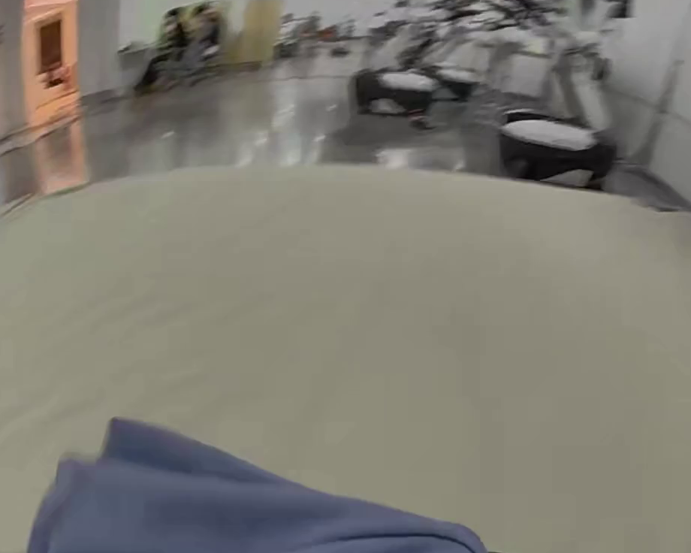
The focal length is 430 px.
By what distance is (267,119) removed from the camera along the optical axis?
3.682m

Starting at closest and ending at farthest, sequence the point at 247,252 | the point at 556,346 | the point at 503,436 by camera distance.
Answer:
1. the point at 503,436
2. the point at 556,346
3. the point at 247,252

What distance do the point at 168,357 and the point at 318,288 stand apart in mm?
173

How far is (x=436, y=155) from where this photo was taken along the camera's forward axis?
2.680 meters

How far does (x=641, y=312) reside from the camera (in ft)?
1.431

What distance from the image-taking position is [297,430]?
0.311 m

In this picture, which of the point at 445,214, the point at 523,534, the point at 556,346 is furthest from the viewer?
the point at 445,214

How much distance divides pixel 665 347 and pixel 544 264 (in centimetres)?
19.9

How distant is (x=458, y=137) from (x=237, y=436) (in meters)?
3.215

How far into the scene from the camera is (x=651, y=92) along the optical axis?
8.627ft

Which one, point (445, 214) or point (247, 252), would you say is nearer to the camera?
point (247, 252)

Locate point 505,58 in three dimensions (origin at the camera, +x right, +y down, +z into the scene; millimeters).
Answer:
(1305, -2120, 3565)

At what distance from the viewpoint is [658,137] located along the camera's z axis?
2563mm

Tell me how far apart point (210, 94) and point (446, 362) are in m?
5.814

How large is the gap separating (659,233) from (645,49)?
323.7 cm

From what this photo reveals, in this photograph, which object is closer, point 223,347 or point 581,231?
point 223,347

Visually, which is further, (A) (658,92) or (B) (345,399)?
(A) (658,92)

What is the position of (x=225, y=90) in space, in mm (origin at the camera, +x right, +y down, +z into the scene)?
(-1691, -2465, 5403)

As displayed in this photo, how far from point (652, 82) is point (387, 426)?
12.043 feet

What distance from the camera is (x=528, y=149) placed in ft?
7.108

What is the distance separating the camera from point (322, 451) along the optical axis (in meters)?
0.293

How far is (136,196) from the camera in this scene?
0.769 m

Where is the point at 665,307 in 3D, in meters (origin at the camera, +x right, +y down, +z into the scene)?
(0.411, 0.023, 0.449)
